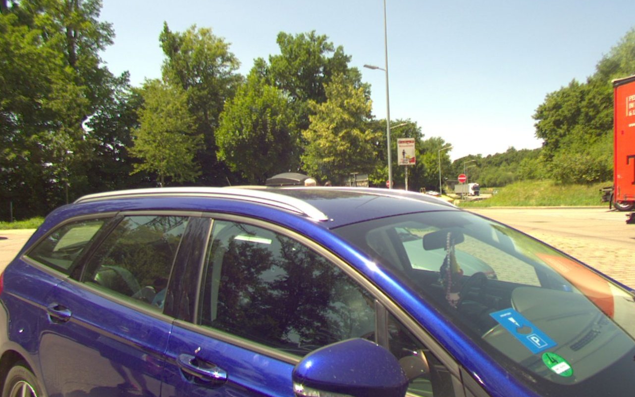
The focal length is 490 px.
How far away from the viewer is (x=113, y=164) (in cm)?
3849

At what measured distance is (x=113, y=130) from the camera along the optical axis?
122 ft

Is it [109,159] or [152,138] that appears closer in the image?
[152,138]

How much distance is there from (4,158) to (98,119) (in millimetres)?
13955

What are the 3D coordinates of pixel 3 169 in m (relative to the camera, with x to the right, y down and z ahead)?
(-18.79, -1.70, 29.42)

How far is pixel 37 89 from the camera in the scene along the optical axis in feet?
92.9

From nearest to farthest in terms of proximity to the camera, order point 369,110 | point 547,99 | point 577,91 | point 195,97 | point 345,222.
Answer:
point 345,222 → point 369,110 → point 195,97 → point 577,91 → point 547,99

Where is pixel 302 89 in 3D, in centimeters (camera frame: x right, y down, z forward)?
(-209, -1538, 7131)

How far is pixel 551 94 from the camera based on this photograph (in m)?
50.4

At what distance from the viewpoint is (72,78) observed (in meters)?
31.5

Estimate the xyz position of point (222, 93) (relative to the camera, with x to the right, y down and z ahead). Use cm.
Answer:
(-984, -1053, 5073)

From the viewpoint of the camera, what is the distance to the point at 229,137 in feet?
113

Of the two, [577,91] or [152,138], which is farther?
[577,91]

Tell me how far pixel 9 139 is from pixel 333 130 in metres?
16.5

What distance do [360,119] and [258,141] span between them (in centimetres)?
1189

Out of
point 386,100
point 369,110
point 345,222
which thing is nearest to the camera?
point 345,222

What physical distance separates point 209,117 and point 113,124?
13293 mm

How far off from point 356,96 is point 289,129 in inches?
470

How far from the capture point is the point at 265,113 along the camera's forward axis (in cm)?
3557

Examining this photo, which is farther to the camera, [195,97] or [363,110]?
[195,97]

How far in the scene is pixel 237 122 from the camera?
34.7 m

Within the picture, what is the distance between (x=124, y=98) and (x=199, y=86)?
9285mm

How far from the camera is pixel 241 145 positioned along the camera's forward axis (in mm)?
34337
